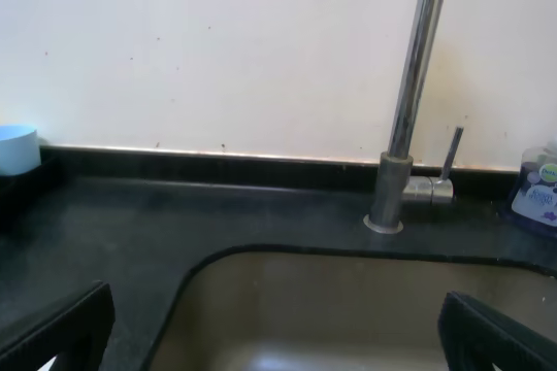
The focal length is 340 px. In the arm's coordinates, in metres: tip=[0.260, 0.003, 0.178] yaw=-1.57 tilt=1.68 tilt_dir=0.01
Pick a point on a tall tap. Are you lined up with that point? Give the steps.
Tall tap: pixel (411, 114)
Going straight down, the gripper lands: below the image
Error right in the image ≈ 0.116 m
Error up in the image ≈ 0.286 m
Image right, in the arm's axes = (cos(yaw), sin(yaw)) = (cos(-1.57), sin(-1.57)) = (0.001, -1.000)
Image up, in the arm's axes = (-sin(yaw), cos(yaw)) = (1.000, 0.001)
Move = error right × image right + error up × image up = 0.116 × (0.001, -1.000) + 0.286 × (1.000, 0.001) = (0.286, -0.116) m
New position = tip + move = (0.260, 0.003) + (0.286, -0.116) = (0.546, -0.113) m
Distance to move = √(0.286² + (-0.116)²) = 0.309 m
Lined up (within 0.02 m)? 0.309 ≥ 0.02, so no
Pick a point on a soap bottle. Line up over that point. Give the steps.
Soap bottle: pixel (555, 191)
Going straight down, the gripper lands: below the image
Error right in the image ≈ 0.299 m
Error up in the image ≈ 0.289 m
Image right, in the arm's axes = (cos(yaw), sin(yaw)) = (cos(-1.57), sin(-1.57)) = (0.001, -1.000)
Image up, in the arm's axes = (-sin(yaw), cos(yaw)) = (1.000, 0.001)
Move = error right × image right + error up × image up = 0.299 × (0.001, -1.000) + 0.289 × (1.000, 0.001) = (0.289, -0.299) m
New position = tip + move = (0.260, 0.003) + (0.289, -0.299) = (0.549, -0.296) m
Distance to move = √(0.289² + (-0.299)²) = 0.416 m
Lined up already (within 0.02 m)? 0.416 ≥ 0.02, so no
